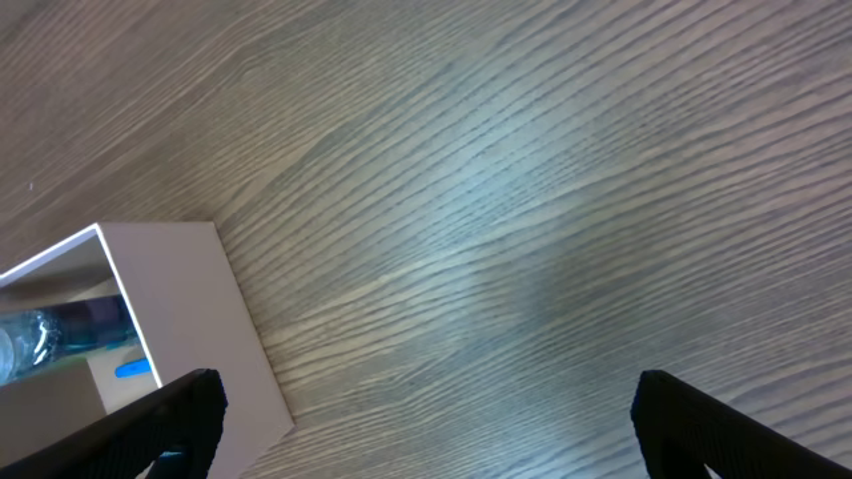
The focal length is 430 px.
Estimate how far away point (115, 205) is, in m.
0.392
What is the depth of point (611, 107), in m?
0.291
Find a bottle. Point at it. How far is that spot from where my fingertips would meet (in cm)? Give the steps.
Where the fingertips would meet: at (421, 396), depth ≈ 9.5 cm
Bottle: at (51, 333), depth ≈ 28.8 cm
Forward = object depth - fingertip depth = 28.8 - 9.5 = 19.3 cm
Right of the fingertips ≈ -25.0 cm
Down from the fingertips ≈ 3.0 cm
Total distance = sqrt(forward^2 + right^2 + down^2) = sqrt(19.3^2 + (-25.0)^2 + 3.0^2) = 31.7 cm
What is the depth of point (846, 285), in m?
0.262
